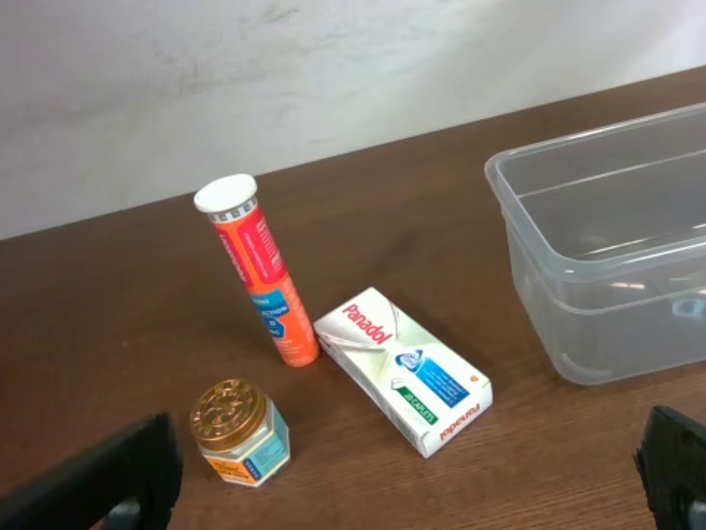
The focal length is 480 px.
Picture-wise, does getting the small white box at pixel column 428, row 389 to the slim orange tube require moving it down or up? Up.
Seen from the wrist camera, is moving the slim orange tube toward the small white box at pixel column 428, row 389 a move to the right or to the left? Right.
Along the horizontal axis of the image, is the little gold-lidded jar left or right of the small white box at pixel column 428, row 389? Left.
